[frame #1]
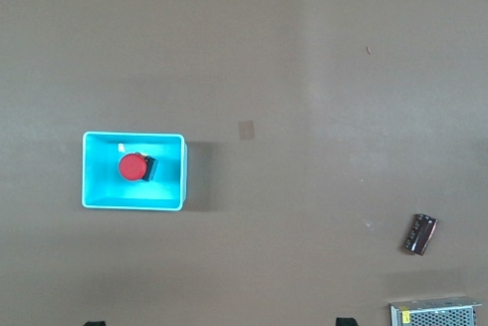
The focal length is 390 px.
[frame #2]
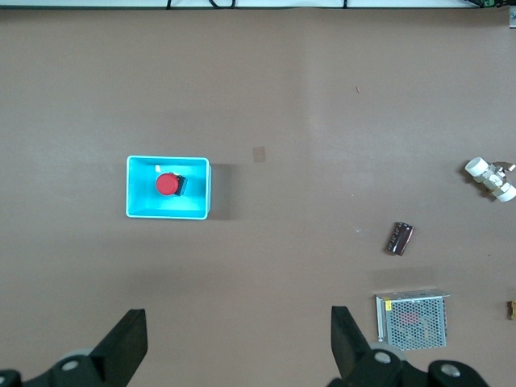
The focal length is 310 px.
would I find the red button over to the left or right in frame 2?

left

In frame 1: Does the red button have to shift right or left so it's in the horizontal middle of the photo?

right

